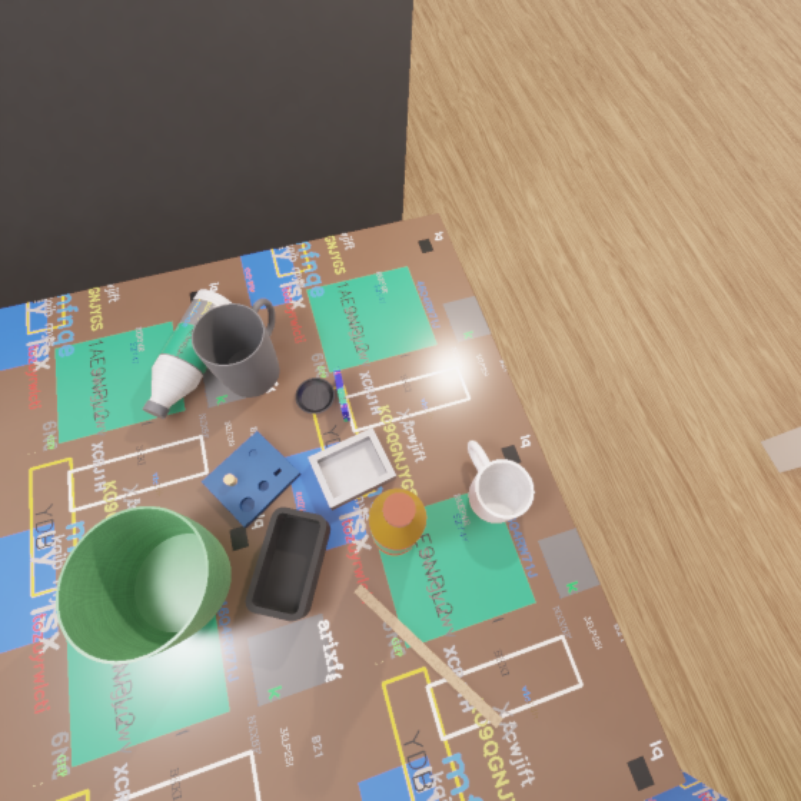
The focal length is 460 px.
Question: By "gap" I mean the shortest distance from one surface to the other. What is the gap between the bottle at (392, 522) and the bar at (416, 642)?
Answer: 46 millimetres

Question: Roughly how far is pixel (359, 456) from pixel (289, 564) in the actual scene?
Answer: 160 millimetres

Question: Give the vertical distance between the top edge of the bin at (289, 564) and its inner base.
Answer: 40 millimetres

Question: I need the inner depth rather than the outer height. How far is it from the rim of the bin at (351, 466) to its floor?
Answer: 17 millimetres

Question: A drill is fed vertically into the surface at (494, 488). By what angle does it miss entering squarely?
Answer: 0°

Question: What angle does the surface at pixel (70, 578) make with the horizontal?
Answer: 88°

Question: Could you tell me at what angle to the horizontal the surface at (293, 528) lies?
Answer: 1°

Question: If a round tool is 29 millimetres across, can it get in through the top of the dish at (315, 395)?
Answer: Yes

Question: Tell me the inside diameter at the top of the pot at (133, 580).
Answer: 140 millimetres

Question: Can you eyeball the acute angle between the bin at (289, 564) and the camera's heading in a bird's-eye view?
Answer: 7°

